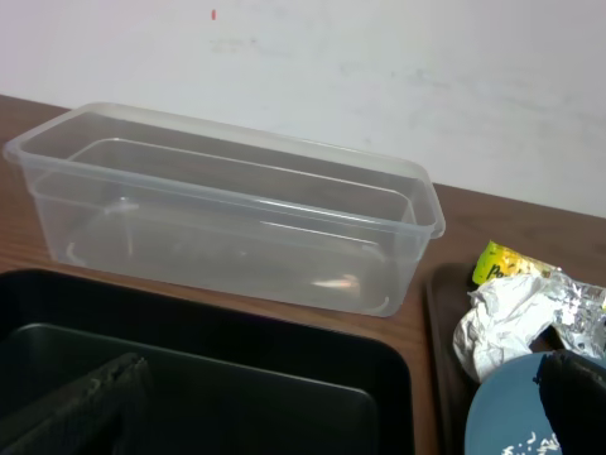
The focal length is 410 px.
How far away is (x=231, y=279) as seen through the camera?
34.1 centimetres

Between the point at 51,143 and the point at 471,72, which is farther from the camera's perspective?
the point at 471,72

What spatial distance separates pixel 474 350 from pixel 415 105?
0.374 metres

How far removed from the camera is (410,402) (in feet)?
0.764

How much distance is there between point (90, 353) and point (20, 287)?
0.061m

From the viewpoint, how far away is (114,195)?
30.5 cm

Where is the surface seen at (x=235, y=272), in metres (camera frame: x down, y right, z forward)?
(0.036, -0.053, 0.335)

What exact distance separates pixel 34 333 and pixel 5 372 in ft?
0.103

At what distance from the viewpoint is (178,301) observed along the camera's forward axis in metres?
0.280

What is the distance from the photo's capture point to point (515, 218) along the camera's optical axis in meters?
0.550

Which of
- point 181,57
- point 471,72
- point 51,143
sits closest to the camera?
point 51,143

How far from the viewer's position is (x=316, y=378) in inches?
11.23

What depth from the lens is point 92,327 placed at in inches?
11.65

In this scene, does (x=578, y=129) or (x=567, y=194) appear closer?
(x=578, y=129)

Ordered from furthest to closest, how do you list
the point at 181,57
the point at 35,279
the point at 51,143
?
the point at 181,57 → the point at 51,143 → the point at 35,279

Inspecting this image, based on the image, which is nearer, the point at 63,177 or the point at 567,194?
the point at 63,177

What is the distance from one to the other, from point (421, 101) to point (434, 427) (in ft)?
1.384

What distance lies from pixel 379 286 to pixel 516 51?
38.2cm

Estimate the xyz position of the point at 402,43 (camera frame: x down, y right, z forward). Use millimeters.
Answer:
(-235, 127, 512)

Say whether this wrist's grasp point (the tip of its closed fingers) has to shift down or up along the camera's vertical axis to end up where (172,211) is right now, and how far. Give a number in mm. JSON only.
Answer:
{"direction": "up", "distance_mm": 45}

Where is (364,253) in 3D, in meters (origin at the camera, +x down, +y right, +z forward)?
(0.020, 0.048, 0.312)

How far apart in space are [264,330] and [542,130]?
1.614 ft

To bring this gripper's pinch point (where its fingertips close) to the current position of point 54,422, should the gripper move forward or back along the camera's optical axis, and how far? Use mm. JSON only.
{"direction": "back", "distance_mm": 21}

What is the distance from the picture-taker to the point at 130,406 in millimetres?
95

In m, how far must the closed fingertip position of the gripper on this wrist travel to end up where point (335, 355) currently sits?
0.189

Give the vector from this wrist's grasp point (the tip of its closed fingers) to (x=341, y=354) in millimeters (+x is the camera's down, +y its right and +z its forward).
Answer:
(51, 18, 180)

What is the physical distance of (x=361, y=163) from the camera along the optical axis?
39.9 cm
